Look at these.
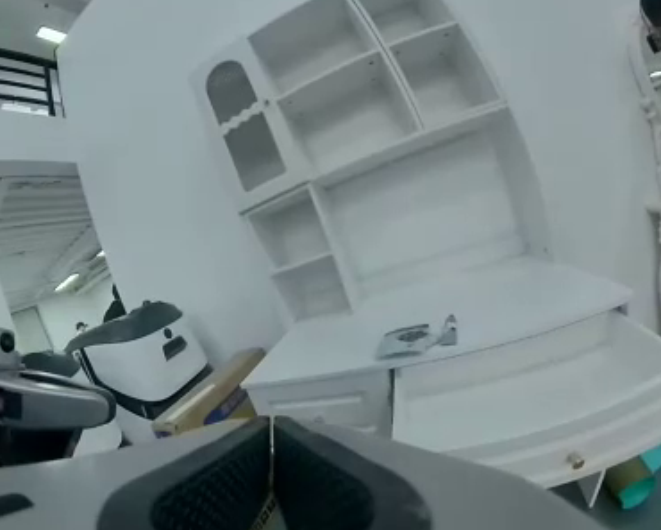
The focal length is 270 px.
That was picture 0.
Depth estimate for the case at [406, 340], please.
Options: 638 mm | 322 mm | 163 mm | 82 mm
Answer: 638 mm
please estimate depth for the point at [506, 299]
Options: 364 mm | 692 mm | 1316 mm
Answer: 692 mm
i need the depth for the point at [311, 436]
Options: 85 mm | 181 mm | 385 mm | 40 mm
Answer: 85 mm
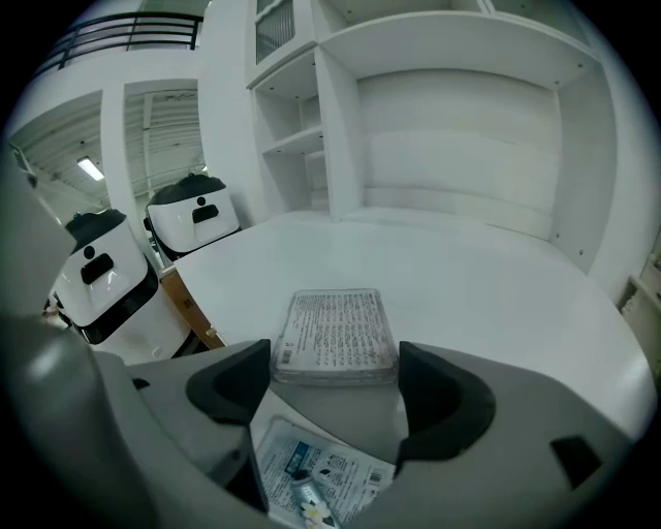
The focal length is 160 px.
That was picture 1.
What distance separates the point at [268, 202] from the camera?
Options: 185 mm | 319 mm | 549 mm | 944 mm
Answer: 549 mm
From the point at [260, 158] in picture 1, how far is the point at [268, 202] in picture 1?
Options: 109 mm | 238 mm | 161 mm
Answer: 161 mm
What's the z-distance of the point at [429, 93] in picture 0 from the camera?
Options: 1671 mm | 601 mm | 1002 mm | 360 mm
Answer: 1002 mm
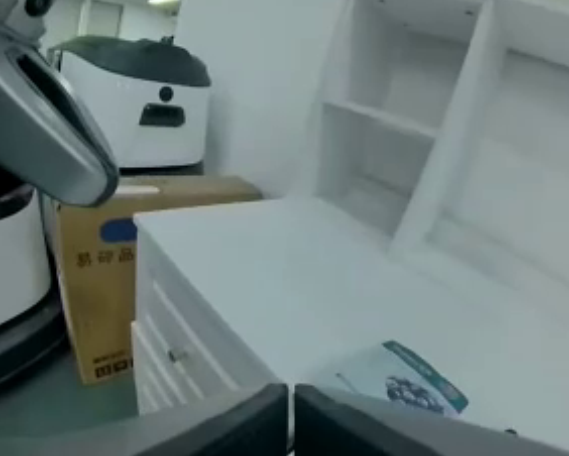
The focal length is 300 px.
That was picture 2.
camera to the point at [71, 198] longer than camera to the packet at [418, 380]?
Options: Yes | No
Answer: No
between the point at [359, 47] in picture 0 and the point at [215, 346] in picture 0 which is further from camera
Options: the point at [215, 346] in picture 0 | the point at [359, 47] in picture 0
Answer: the point at [215, 346] in picture 0
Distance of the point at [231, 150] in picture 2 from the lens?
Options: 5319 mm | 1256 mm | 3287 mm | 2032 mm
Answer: 1256 mm
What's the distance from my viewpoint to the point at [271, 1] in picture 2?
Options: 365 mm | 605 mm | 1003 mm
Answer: 1003 mm
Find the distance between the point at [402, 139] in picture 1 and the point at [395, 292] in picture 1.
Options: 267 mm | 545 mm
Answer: 545 mm
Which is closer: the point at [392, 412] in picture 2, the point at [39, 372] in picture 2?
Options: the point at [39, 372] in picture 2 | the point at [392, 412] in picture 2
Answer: the point at [392, 412] in picture 2
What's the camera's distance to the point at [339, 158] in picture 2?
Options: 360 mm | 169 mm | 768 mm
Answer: 768 mm
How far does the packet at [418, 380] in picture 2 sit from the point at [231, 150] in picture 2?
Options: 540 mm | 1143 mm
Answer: 1143 mm
